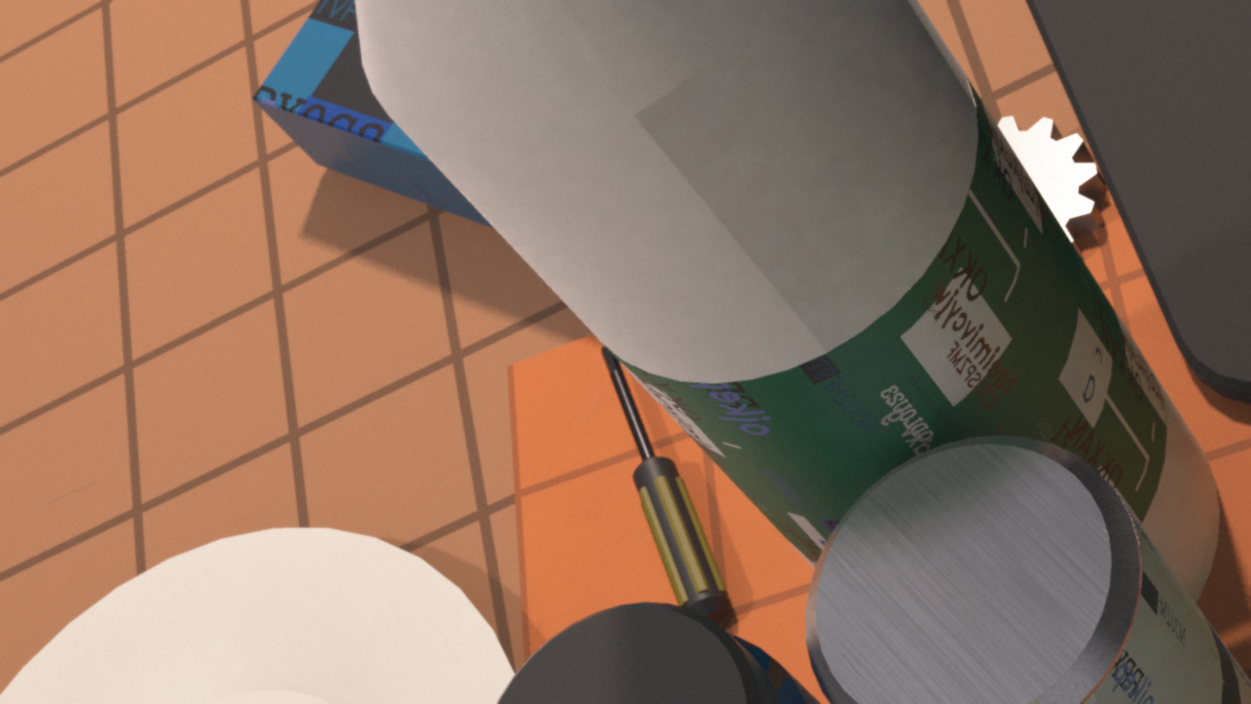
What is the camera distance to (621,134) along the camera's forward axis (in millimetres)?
416

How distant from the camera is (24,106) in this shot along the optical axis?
899 mm

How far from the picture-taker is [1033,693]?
0.45 m

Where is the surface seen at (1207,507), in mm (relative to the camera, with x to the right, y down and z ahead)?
(133, 36, 584)

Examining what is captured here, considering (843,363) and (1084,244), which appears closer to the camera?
(843,363)

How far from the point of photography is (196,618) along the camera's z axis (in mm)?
714

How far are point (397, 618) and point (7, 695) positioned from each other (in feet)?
0.43

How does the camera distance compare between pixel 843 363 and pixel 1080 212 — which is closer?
pixel 843 363

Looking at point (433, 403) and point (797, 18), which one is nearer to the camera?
point (797, 18)

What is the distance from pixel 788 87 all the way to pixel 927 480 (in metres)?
0.10

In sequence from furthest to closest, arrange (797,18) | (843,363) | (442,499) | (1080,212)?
1. (442,499)
2. (1080,212)
3. (843,363)
4. (797,18)

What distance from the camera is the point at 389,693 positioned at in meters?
0.67

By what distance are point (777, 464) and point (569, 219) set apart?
9.0cm

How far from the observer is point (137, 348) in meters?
0.81

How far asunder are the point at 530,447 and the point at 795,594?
0.10m

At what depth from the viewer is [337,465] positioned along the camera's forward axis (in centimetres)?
73.8

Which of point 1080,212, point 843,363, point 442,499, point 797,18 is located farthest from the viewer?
point 442,499

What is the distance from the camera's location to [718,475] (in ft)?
2.19

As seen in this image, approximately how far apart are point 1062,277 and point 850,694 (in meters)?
0.10

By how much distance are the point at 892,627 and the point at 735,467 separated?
0.06 m

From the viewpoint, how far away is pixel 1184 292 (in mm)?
615

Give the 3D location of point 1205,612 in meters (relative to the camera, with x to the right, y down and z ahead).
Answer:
(0.132, 0.059, 0.581)

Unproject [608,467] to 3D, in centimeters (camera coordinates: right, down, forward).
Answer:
(-0.5, 3.1, 68.6)
